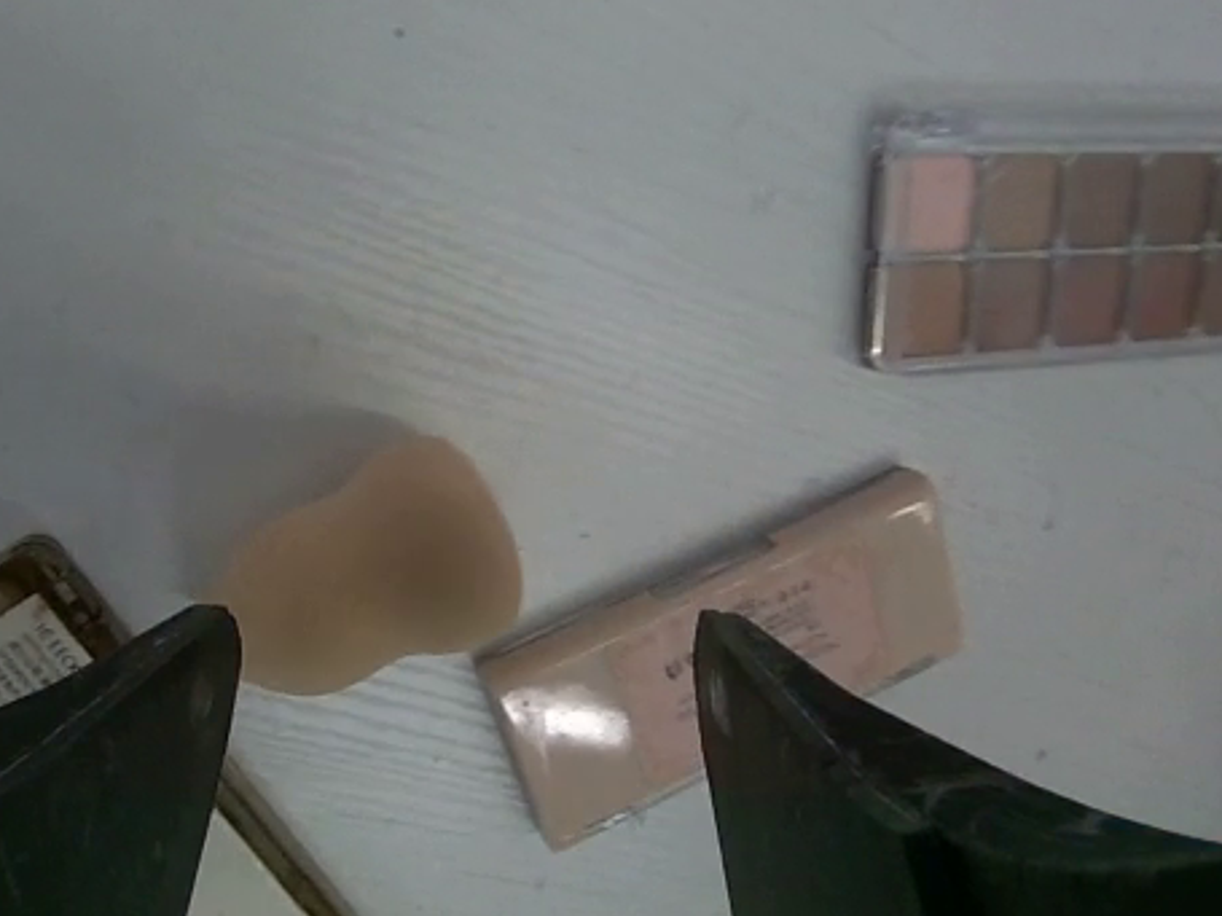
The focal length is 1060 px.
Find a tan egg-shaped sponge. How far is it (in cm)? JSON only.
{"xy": [390, 568], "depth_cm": 17.2}
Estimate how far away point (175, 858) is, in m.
0.12
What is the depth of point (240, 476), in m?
0.19
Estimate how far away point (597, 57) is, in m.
0.19
